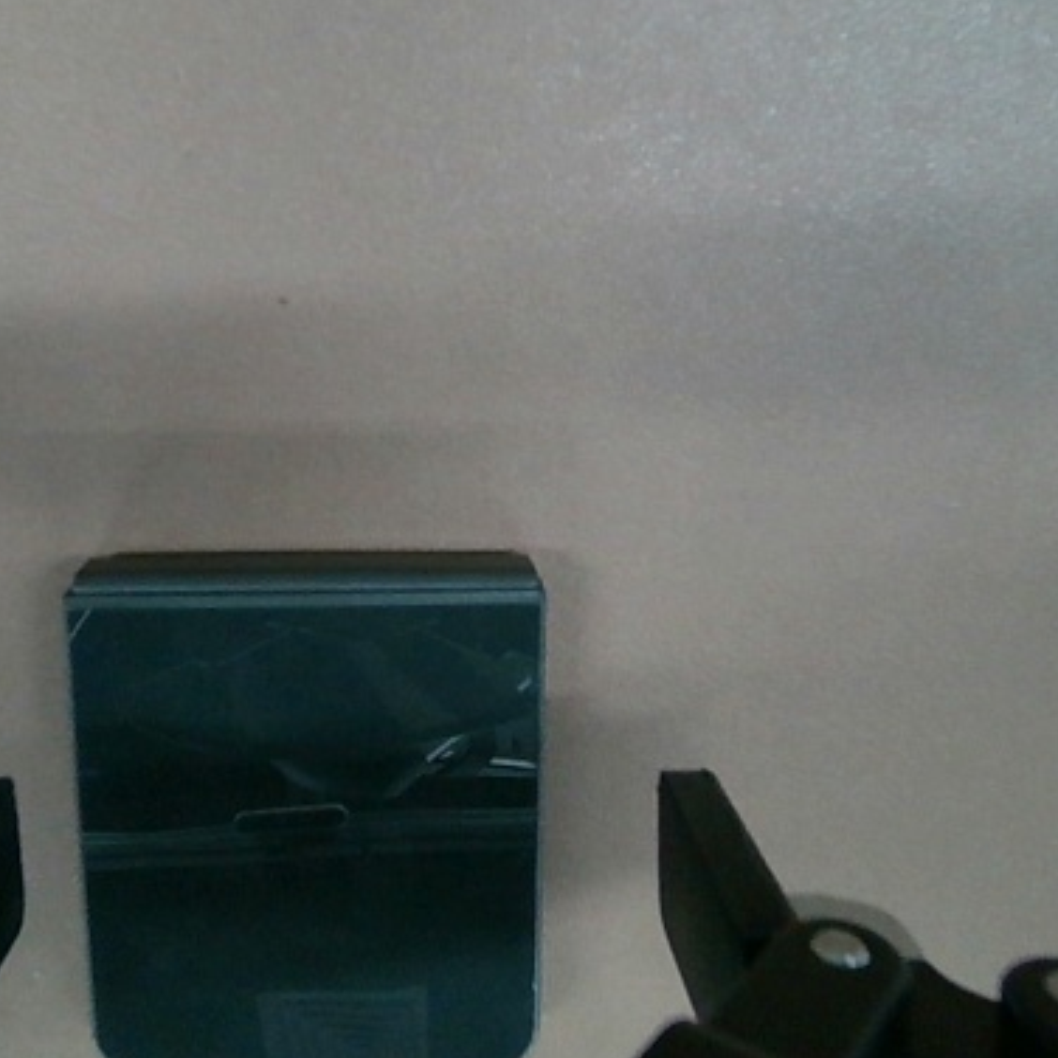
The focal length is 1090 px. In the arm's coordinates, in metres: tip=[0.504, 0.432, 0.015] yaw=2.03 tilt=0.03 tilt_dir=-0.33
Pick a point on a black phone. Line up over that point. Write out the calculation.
Black phone: pixel (308, 679)
Where the gripper would land: (340, 794)
Gap right in the image ≈ -0.004 m
Gap up in the image ≈ 0.019 m
Image right, in the arm's axes = (cos(yaw), sin(yaw)) = (cos(2.03), sin(2.03)) = (-0.443, 0.896)
Image up, in the arm's axes = (-sin(yaw), cos(yaw)) = (-0.896, -0.443)
Move = gap right × image right + gap up × image up = -0.004 × (-0.443, 0.896) + 0.019 × (-0.896, -0.443) = (-0.015, -0.012) m
Target = tip + move = (0.504, 0.432) + (-0.015, -0.012) = (0.489, 0.420) m
Length of the move = √((-0.015)² + (-0.012)²) = 0.019 m
Lined up before moving (within 0.02 m)? 0.019 < 0.02, so yes
